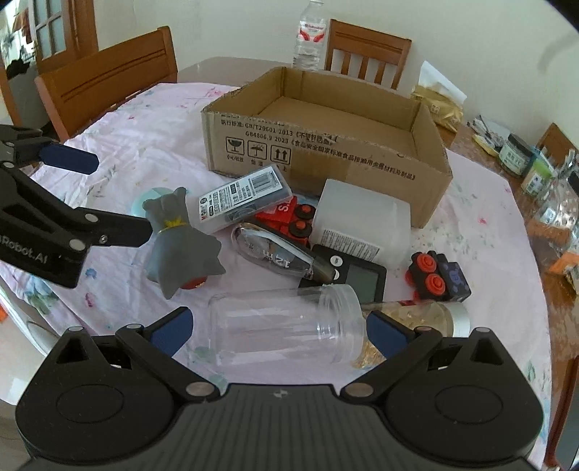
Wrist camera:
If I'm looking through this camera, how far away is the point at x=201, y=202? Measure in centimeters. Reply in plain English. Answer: From the viewpoint of this photo, the point at x=201, y=202 is 24.4 cm away.
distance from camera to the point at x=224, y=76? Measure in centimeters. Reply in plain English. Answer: Looking through the camera, the point at x=224, y=76 is about 52.8 cm away.
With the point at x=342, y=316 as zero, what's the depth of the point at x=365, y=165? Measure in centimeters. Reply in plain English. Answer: The point at x=365, y=165 sits deeper in the scene than the point at x=342, y=316, by 7.7 cm.
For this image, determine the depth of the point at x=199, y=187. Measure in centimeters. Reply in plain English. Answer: From the lens, the point at x=199, y=187 is about 27.7 cm away.
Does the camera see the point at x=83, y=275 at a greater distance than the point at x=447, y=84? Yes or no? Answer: no
